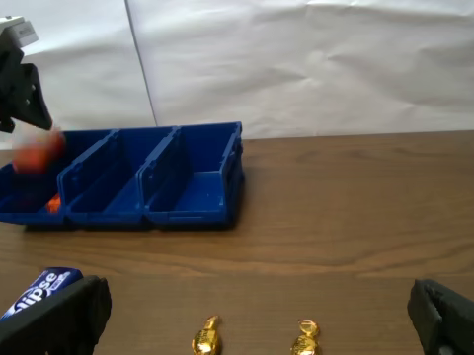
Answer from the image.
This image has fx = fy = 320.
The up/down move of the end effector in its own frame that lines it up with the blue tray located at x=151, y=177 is 10.5 cm down.
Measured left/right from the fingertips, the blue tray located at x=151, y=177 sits 13.8 cm to the left.
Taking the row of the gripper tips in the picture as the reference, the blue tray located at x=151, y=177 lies above it.
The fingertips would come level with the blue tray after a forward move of 26.5 cm.
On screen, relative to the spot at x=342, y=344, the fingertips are higher.
